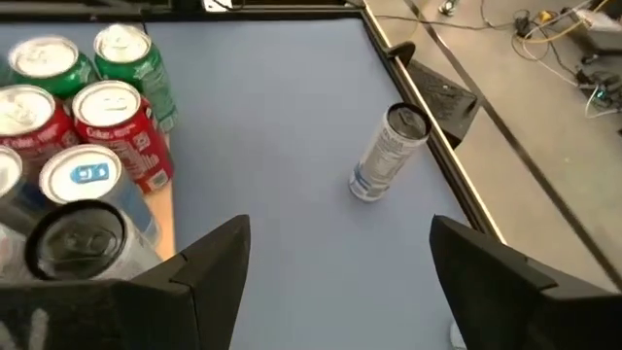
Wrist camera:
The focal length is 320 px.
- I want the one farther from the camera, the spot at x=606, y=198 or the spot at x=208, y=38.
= spot at x=606, y=198
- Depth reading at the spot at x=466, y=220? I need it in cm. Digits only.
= 49.2
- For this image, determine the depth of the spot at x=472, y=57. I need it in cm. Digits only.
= 221.5
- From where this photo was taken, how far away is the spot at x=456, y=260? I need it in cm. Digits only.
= 8.9
